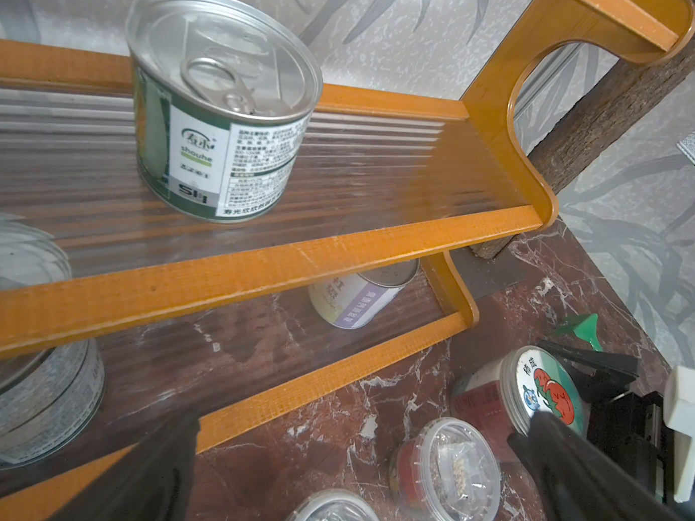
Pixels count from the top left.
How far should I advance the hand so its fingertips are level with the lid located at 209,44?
Approx. 93 mm.

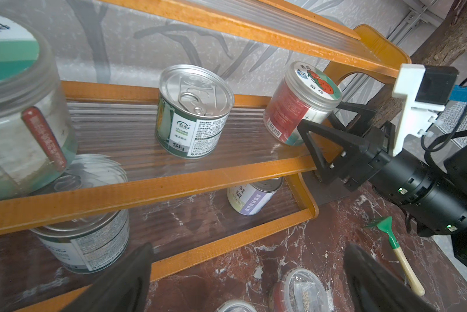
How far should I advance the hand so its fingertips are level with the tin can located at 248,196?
Approx. 186 mm.

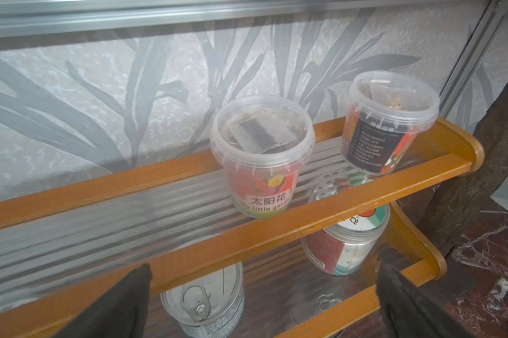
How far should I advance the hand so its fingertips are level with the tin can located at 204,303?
Approx. 61 mm.

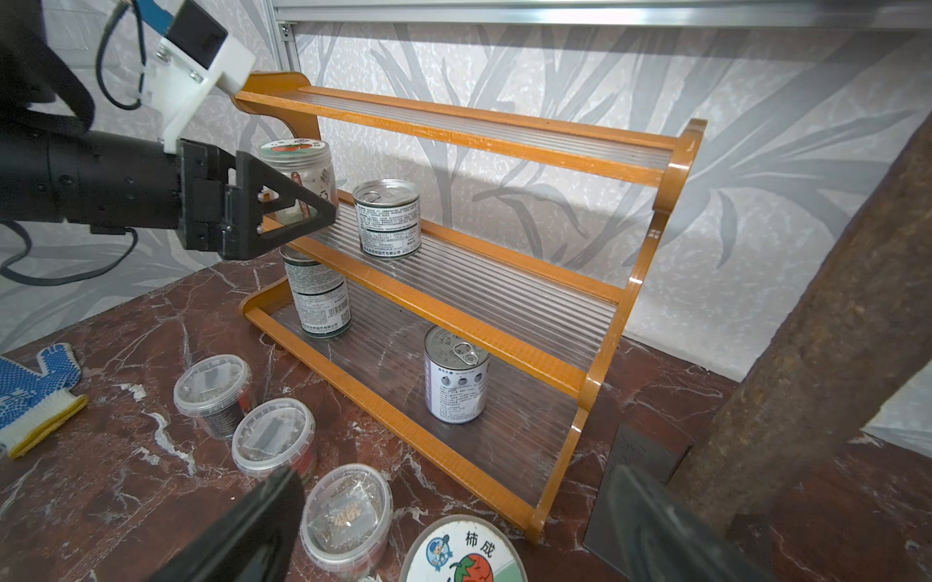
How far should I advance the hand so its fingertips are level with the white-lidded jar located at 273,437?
Approx. 156 mm.

